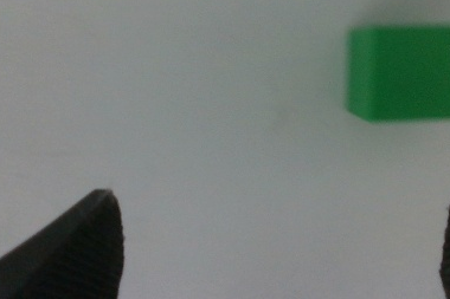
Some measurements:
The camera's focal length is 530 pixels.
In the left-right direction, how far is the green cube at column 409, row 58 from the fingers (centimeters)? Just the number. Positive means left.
-7.0

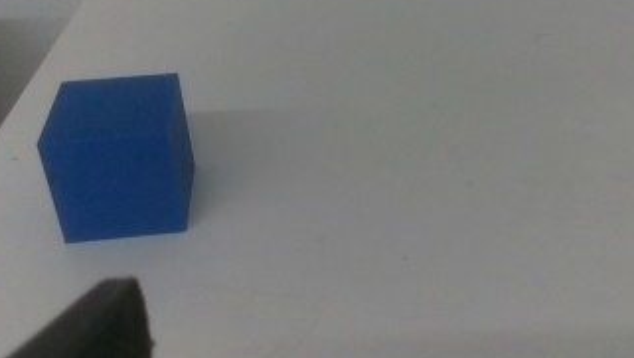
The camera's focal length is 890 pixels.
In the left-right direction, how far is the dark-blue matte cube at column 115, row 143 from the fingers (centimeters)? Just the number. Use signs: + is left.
11.3

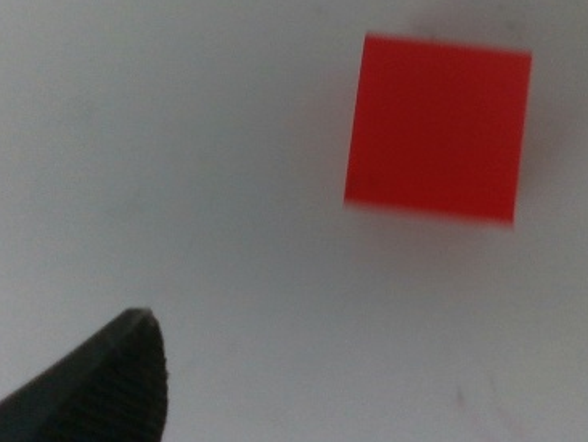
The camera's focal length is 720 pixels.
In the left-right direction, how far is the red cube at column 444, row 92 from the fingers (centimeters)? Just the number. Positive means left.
-2.2

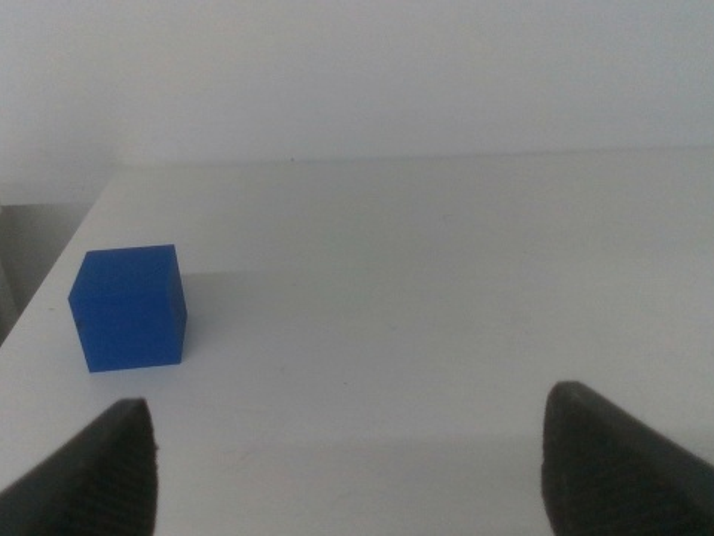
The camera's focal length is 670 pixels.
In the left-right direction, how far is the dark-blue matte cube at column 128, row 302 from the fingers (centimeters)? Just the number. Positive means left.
11.3

